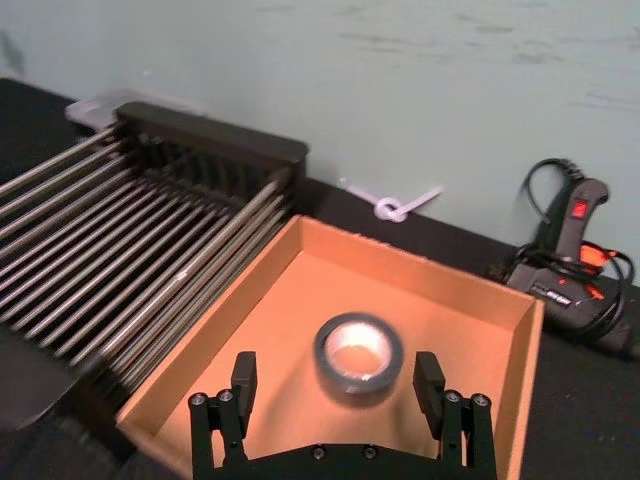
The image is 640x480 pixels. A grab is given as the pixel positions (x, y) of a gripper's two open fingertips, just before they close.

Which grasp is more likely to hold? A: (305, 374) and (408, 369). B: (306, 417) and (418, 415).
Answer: A

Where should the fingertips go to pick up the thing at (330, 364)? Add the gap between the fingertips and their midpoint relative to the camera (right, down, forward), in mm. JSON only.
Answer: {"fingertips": [[298, 359], [415, 374]], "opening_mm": 81, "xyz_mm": [23, 83, 271]}

